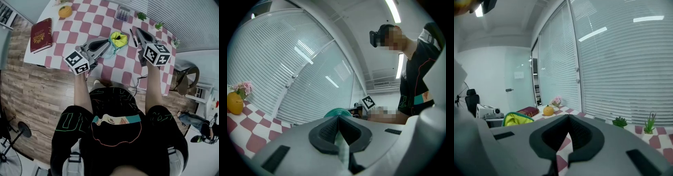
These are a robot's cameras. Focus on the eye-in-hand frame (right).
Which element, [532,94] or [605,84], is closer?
[605,84]

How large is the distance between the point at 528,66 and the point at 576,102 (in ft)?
6.438

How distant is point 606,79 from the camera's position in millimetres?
339

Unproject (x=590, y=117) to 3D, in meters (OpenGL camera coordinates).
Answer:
(0.189, -0.215, -0.401)

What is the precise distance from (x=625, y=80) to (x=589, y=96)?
0.900 feet

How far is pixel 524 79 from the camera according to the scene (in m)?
1.756

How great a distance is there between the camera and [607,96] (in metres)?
0.347

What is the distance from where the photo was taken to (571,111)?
0.533 m

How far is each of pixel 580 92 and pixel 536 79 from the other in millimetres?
2083

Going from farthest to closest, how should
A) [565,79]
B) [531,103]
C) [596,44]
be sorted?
[531,103]
[565,79]
[596,44]

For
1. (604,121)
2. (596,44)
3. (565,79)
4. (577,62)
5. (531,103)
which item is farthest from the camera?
(531,103)

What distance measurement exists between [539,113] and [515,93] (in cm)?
156.3

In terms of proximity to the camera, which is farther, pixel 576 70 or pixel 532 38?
pixel 532 38

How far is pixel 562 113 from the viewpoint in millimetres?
515

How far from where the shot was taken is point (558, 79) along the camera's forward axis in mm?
759

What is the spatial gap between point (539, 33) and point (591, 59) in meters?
1.540

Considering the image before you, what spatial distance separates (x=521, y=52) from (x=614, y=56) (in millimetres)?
2366

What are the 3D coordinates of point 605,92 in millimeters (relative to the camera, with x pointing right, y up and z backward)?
(277, -34, -358)

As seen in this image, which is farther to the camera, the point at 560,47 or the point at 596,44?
the point at 560,47

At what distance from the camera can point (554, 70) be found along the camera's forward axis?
2.601ft

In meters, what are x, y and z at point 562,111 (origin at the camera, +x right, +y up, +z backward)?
(-0.010, -0.216, -0.552)

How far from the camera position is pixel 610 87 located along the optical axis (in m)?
0.323

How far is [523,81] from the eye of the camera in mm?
1731
